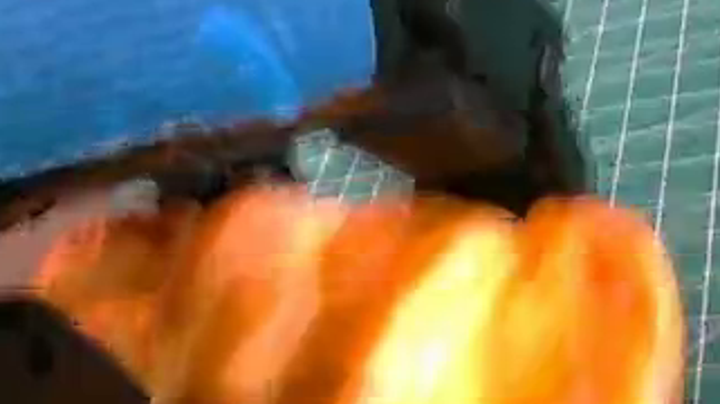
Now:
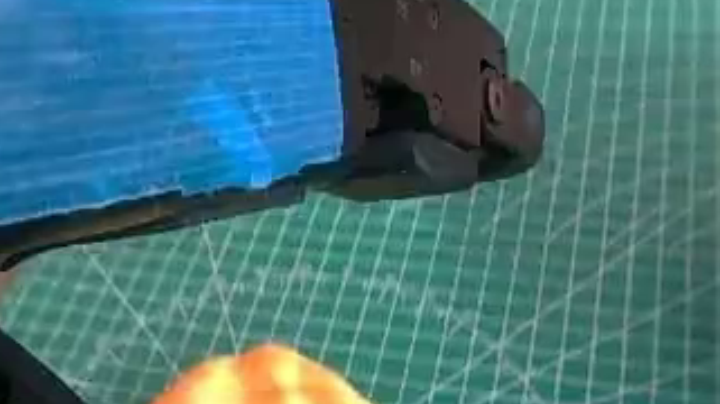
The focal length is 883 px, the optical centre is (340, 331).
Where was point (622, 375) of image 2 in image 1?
out of view
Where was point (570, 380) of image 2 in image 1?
out of view
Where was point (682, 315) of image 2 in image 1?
out of view
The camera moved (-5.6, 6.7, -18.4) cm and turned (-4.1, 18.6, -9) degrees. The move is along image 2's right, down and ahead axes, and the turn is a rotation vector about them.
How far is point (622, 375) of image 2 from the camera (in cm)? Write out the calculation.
Match in image 1: out of view, so can't triangulate
Depth: about 27.6 cm
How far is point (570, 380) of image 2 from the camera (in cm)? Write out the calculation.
Match in image 1: out of view, so can't triangulate
Depth: about 27.8 cm
